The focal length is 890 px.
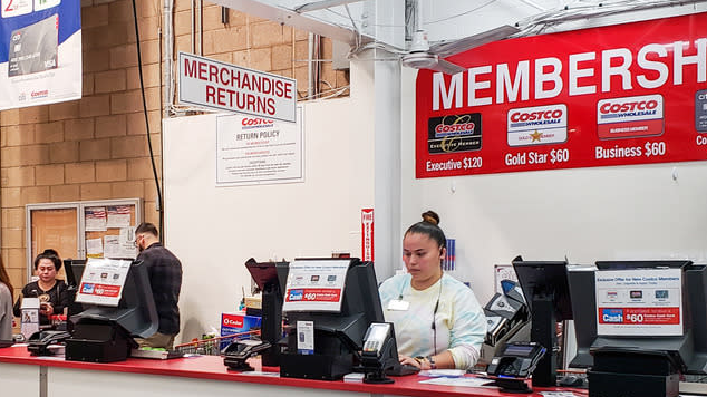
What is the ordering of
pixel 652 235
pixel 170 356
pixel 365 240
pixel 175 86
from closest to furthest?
pixel 170 356 → pixel 652 235 → pixel 365 240 → pixel 175 86

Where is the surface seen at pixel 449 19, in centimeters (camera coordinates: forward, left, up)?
(632, -68, 126)

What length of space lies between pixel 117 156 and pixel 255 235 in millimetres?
2019

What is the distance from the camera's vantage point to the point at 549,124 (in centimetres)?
582

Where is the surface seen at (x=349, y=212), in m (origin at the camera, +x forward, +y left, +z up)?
(6.60, 0.03, -0.10)

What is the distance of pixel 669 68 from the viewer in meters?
5.43

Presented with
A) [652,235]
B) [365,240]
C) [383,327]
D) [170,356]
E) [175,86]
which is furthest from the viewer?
[175,86]

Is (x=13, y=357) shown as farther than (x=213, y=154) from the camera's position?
No

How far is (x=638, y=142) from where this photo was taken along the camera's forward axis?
5.51 metres

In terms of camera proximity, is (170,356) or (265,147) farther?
(265,147)

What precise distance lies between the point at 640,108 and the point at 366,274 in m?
2.79

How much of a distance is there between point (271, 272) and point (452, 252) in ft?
8.55

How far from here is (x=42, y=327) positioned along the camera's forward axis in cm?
689

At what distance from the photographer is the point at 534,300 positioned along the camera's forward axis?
3.21 metres

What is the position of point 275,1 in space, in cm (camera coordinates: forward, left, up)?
(549, 48, 121)

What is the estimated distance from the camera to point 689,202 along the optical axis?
5.35 meters

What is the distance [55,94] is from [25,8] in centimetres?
93

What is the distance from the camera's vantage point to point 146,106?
8114 mm

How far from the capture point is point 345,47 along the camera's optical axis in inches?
270

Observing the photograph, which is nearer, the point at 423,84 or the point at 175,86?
the point at 423,84

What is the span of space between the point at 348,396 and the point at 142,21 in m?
5.81

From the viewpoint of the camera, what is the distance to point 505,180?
236 inches

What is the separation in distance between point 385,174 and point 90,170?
137 inches
